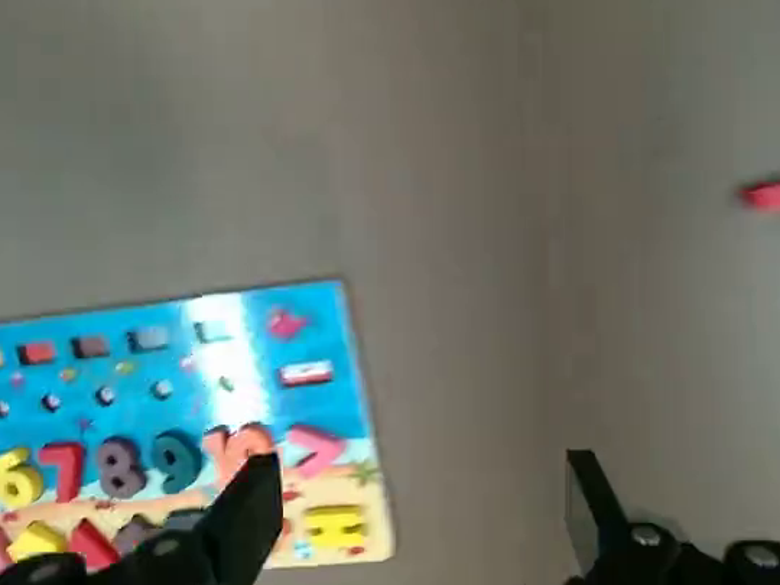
Question: How much lateral travel brings the tool tip in line with the board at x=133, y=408?
Answer: Just about 193 mm to the left.

Question: Moving forward 100 mm along where it's aimed, does the hand stay short of the board?
Answer: yes

